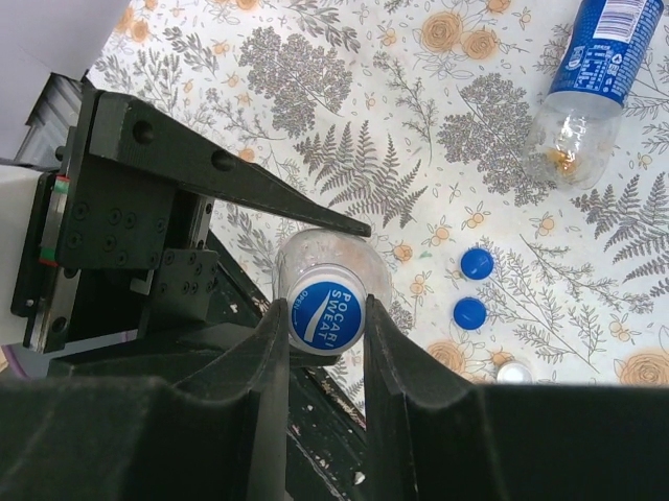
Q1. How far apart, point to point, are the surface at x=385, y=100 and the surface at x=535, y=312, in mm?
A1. Around 256 mm, point to point.

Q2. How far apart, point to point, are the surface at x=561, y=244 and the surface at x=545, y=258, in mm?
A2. Around 18 mm, point to point.

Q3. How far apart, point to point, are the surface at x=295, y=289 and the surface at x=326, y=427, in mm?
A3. Around 370 mm, point to point.

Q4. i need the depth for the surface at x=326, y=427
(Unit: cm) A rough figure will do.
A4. 47 cm from the camera.

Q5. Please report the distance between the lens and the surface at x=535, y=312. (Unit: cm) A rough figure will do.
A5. I'd say 38 cm.

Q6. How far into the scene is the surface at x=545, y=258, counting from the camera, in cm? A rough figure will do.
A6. Somewhere near 37 cm.

